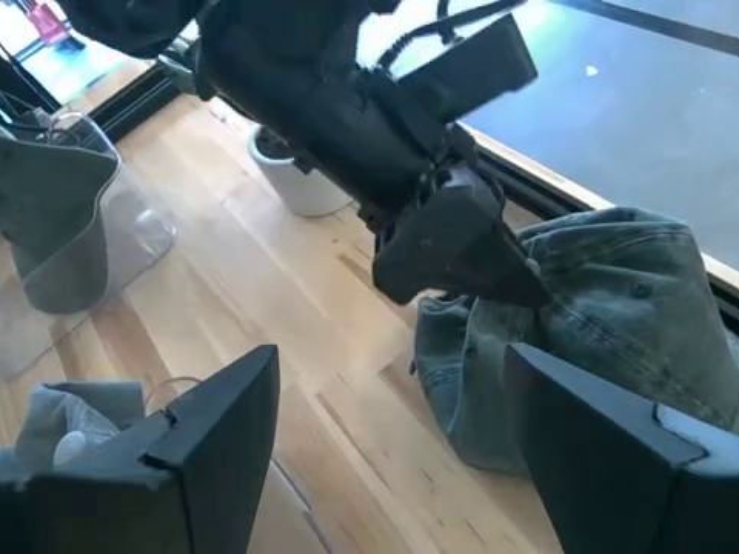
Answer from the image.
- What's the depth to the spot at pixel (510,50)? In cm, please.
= 22.6
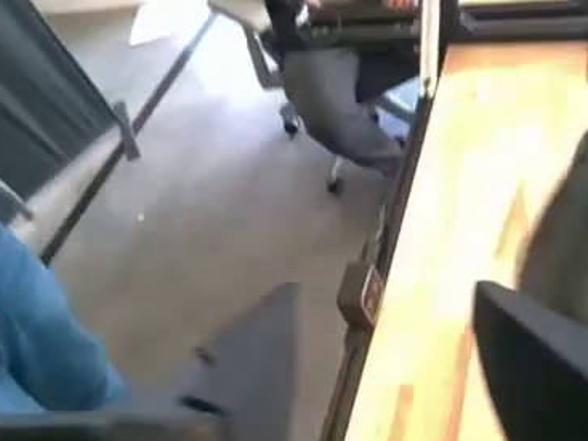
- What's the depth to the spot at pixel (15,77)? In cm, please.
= 208.9
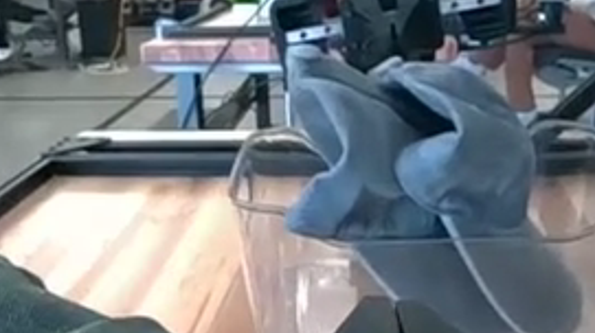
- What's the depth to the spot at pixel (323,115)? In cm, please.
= 38.0
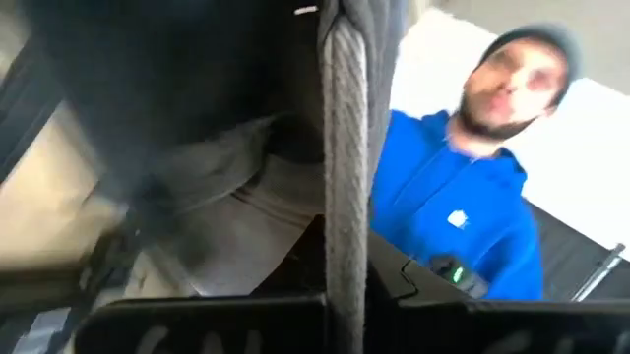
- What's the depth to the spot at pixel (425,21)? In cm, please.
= 302.4
